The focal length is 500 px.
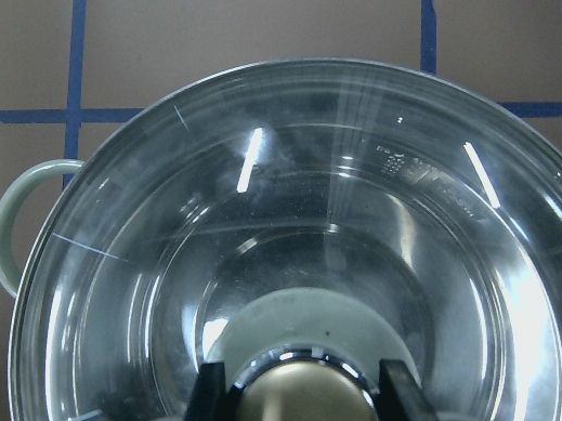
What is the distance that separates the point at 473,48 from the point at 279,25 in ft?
0.42

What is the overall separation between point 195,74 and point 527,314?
25.2cm

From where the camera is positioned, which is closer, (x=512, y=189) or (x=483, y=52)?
(x=512, y=189)

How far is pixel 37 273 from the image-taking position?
0.662ft

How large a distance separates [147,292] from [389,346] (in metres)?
0.13

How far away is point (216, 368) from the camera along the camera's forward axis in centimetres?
15.1

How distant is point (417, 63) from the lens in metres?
0.34

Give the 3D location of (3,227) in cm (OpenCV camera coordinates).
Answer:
(-12.6, 0.8, 22.4)

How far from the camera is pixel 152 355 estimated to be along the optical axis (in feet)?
0.84

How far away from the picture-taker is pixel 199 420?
121 millimetres

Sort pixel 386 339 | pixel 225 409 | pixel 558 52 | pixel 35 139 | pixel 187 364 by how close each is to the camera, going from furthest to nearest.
1. pixel 35 139
2. pixel 558 52
3. pixel 187 364
4. pixel 386 339
5. pixel 225 409

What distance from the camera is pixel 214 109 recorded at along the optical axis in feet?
0.69

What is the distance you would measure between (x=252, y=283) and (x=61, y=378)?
10.4 cm

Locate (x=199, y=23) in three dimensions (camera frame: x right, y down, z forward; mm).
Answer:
(-57, -131, 350)

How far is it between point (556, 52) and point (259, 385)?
0.30 m

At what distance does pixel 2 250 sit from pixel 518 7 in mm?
336

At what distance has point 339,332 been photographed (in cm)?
15.8

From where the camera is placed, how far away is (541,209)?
19.7cm

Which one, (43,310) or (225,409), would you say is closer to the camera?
(225,409)

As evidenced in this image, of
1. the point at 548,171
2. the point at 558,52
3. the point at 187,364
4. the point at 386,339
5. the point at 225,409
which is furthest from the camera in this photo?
the point at 558,52

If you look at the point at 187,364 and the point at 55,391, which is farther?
the point at 187,364

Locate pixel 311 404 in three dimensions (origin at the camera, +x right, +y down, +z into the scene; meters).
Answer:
(0.008, 0.052, 0.136)

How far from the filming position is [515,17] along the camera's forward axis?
0.33m
